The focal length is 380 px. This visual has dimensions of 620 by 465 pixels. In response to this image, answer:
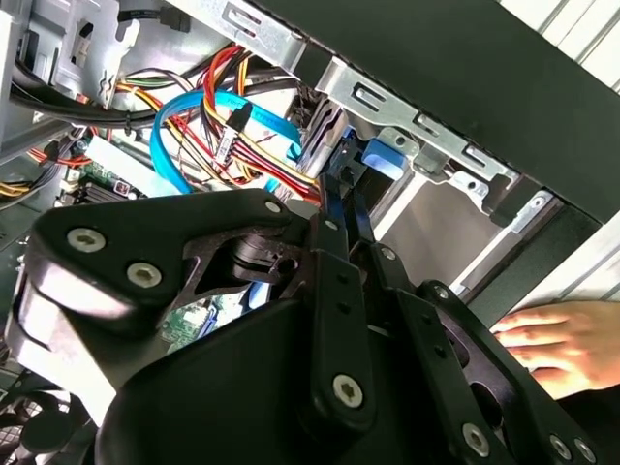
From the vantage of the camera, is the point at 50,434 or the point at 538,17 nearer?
the point at 538,17

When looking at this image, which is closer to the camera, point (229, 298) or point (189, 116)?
point (189, 116)

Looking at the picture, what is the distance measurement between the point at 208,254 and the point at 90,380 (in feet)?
0.122

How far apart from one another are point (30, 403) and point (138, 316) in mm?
381

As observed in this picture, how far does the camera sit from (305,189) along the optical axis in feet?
0.509

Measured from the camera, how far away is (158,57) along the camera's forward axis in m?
0.275

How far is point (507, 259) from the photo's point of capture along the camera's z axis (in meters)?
0.158

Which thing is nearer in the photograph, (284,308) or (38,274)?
(38,274)

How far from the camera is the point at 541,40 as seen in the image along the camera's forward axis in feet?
0.381

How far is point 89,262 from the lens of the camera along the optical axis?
0.215 feet

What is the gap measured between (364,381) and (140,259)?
4.7cm

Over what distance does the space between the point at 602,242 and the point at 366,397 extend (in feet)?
1.275

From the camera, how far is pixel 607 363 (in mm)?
357

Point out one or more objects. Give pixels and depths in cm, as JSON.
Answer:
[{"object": "disk", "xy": [380, 156], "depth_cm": 14.5}]

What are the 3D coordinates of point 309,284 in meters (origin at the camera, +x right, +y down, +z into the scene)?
(0.000, 0.013, 0.091)

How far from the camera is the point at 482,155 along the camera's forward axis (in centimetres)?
13.9

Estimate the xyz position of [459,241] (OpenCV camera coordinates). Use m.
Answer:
(0.084, 0.006, 0.213)

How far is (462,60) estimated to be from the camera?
119 mm
